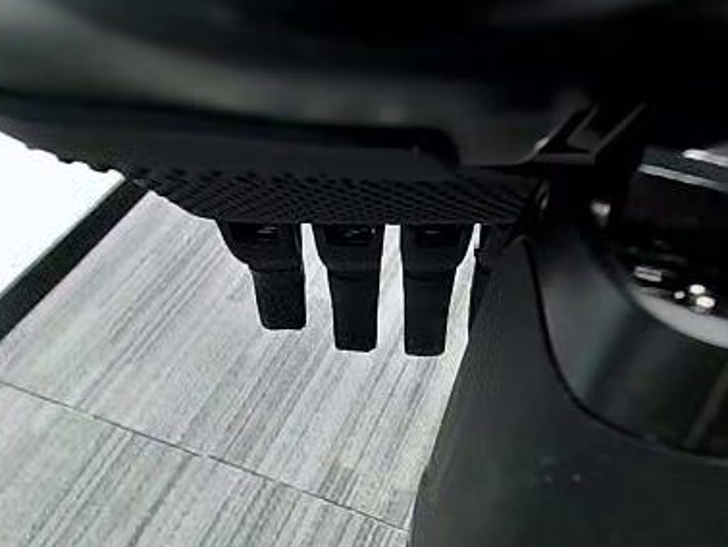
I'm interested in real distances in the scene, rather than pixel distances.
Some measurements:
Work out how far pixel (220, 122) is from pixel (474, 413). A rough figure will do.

43 mm

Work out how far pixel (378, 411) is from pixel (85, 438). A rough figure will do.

320 mm

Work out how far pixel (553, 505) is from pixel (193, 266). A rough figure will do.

775 mm

